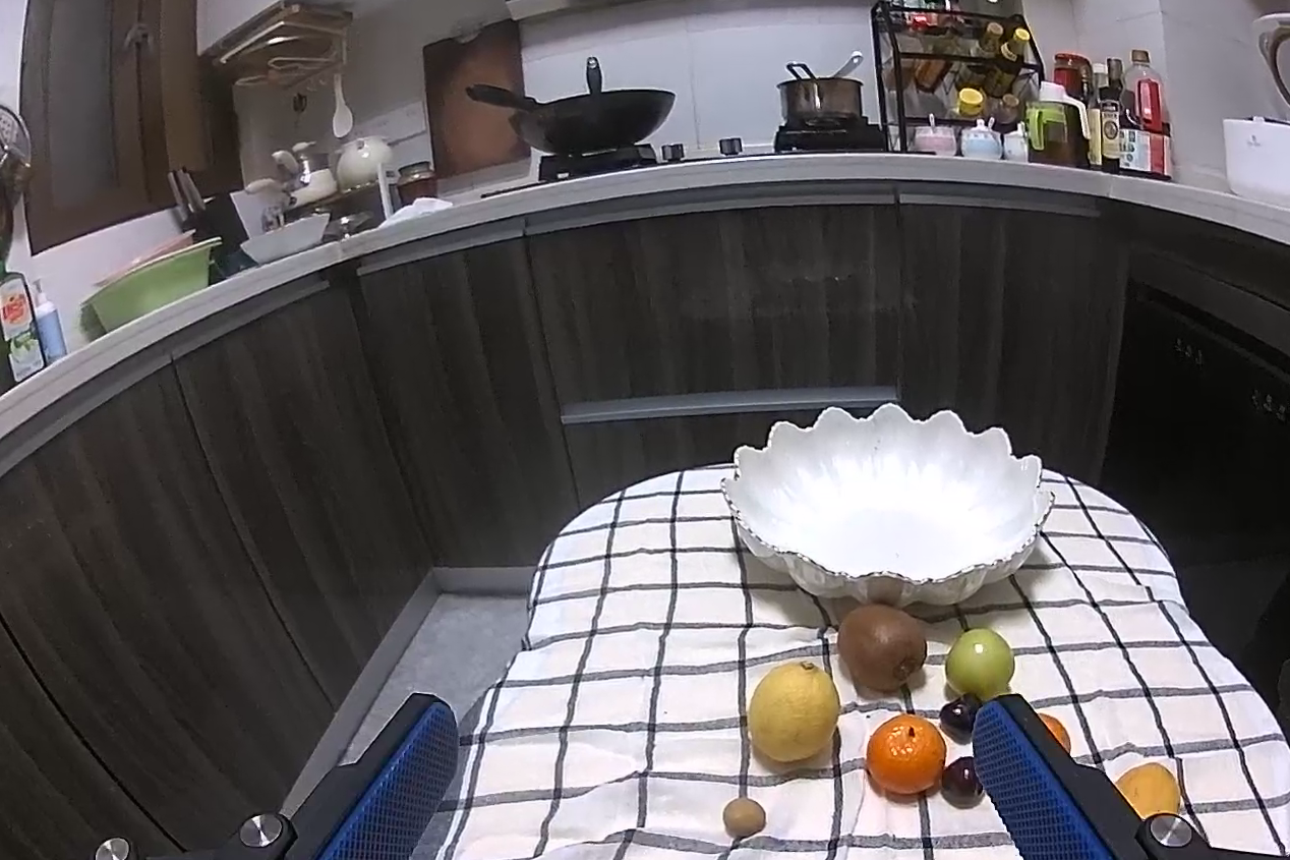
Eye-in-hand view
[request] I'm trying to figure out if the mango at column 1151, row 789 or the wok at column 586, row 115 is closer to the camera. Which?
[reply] the mango
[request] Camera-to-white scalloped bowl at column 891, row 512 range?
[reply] 59.0 cm
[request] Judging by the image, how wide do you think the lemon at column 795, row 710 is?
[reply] 5.4 cm
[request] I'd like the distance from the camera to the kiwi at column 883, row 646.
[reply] 38.8 cm
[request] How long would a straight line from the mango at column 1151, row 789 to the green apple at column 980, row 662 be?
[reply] 14.2 cm
